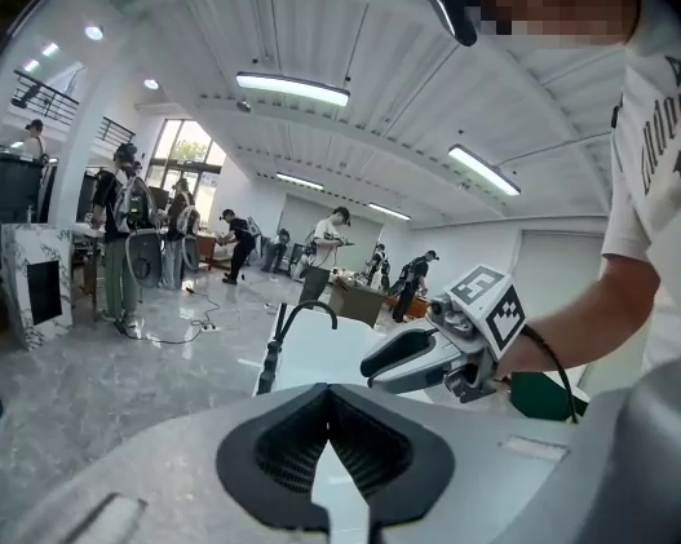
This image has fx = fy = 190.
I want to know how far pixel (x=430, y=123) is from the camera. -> Approximately 2.01 m.
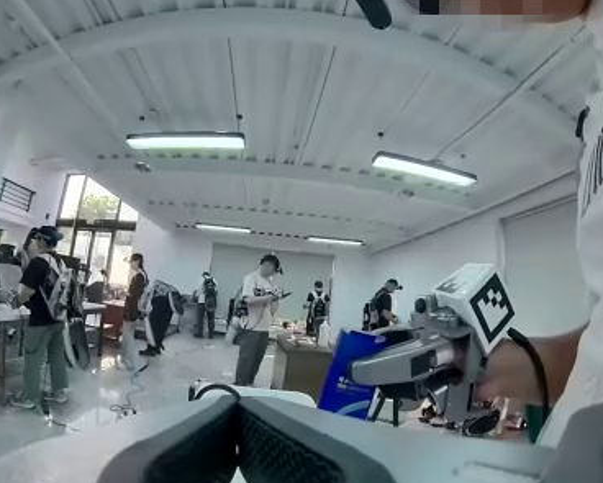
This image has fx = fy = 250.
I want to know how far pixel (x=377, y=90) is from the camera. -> Approximately 2.01 m.
